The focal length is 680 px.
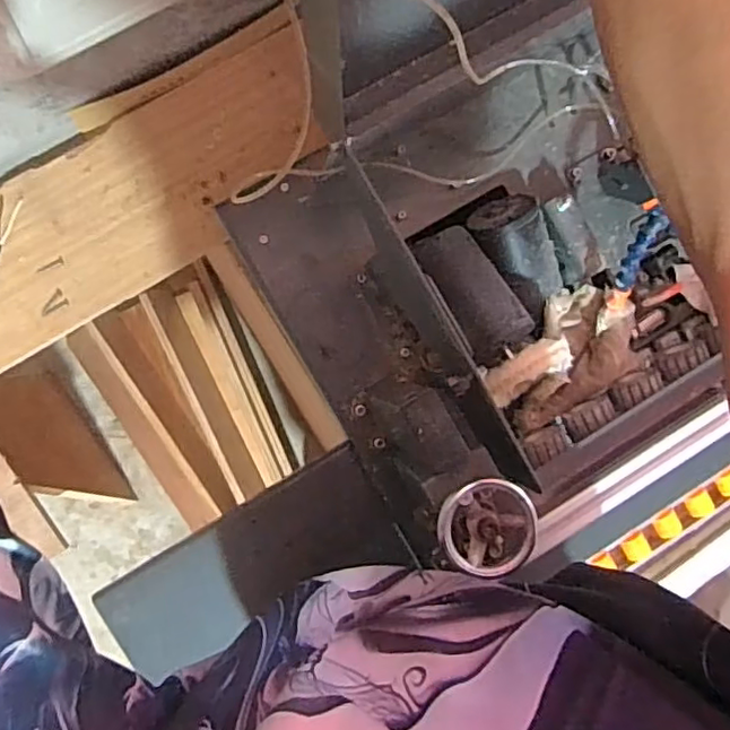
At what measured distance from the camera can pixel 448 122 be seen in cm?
71.8

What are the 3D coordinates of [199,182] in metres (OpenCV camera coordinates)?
(-0.193, -0.213, 0.790)

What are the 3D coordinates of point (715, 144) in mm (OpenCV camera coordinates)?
(123, -77, 237)

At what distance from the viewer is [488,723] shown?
0.27 meters

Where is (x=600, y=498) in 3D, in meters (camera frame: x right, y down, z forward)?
(0.208, 0.118, 0.599)

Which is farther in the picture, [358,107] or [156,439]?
[156,439]

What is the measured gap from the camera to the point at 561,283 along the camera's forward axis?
72.1 centimetres

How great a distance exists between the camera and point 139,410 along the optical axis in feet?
4.23

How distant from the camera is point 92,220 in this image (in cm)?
77.5

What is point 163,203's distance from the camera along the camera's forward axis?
78.5 cm

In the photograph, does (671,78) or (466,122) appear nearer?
(671,78)

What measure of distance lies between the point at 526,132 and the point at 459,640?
0.57 m

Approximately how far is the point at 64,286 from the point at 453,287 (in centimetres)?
44.8

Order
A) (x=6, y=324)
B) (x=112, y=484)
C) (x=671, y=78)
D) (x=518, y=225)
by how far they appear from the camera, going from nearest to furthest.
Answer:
(x=671, y=78), (x=518, y=225), (x=6, y=324), (x=112, y=484)

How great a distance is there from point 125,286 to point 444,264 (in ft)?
1.25

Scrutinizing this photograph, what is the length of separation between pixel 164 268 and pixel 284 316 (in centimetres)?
18.3

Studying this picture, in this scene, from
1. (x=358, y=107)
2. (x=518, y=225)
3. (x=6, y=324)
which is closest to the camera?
(x=358, y=107)

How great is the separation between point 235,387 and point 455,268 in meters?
0.75

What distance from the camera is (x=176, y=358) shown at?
127.8cm

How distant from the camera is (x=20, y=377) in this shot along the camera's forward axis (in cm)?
119.9

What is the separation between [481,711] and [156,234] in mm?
657

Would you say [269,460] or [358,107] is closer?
[358,107]

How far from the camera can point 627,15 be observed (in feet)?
0.78
